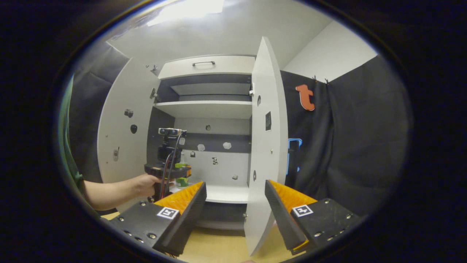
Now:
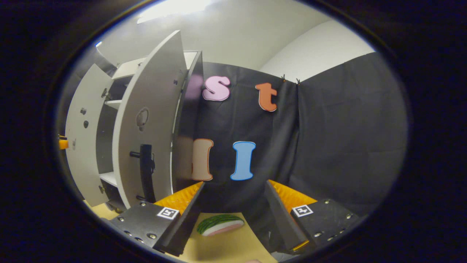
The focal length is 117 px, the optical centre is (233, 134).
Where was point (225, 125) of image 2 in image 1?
hidden
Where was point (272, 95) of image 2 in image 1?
[309, 96]
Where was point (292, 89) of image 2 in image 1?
[324, 89]
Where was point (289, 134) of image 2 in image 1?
[326, 131]
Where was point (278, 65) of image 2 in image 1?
[303, 65]
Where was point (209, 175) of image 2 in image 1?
hidden
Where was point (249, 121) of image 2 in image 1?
[295, 120]
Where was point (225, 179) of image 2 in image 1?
hidden
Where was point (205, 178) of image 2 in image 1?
hidden
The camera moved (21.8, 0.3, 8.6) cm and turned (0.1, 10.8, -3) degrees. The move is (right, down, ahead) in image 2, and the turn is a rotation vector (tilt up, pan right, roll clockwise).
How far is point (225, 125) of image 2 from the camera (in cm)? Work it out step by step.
Same point in image 1: hidden, so can't triangulate
Estimated depth ≈ 78.1 cm
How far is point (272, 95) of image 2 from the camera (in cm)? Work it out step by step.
Same point in image 1: (309, 96)
Lens distortion: too large to triangulate
Estimated depth ≈ 86.9 cm
